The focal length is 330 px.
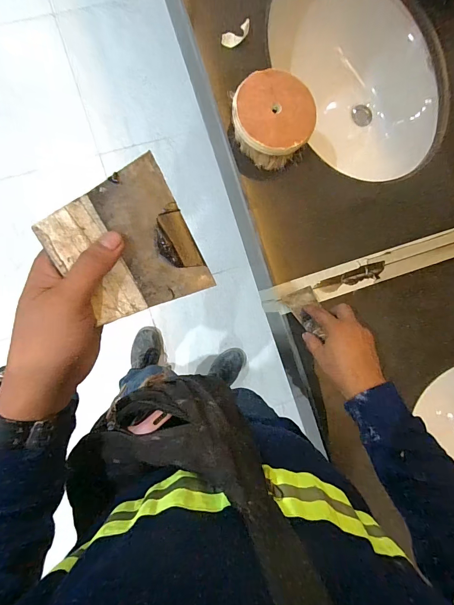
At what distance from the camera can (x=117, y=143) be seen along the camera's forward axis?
1.380m

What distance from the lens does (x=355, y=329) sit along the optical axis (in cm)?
46.1

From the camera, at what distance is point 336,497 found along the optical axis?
29.9 centimetres

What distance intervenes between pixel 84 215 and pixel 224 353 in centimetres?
116.3

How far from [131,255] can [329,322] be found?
31.3 centimetres

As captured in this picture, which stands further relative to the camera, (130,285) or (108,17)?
(108,17)

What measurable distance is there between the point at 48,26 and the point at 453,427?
2.030 m

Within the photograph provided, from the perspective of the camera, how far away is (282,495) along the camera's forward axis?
0.924 ft

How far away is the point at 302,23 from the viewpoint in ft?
2.359

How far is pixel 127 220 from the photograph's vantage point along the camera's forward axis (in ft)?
0.808

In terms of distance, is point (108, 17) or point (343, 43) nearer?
point (343, 43)

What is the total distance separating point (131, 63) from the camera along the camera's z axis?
1.413m

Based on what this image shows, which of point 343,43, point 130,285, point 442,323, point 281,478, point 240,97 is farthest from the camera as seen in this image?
point 343,43

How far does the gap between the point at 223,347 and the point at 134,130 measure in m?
1.002

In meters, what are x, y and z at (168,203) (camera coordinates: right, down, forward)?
(-0.045, -0.077, 0.254)

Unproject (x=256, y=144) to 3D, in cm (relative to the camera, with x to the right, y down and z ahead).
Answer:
(4.6, -24.8, 51.3)

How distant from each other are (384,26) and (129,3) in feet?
4.238

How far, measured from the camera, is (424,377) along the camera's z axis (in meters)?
0.629

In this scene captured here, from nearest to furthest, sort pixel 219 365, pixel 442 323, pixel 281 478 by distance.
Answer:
pixel 281 478, pixel 442 323, pixel 219 365

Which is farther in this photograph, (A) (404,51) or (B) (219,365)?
(B) (219,365)

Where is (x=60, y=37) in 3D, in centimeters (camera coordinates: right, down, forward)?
(-68.6, -109.1, 134.5)

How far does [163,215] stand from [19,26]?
5.769ft

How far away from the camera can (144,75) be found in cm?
141.7
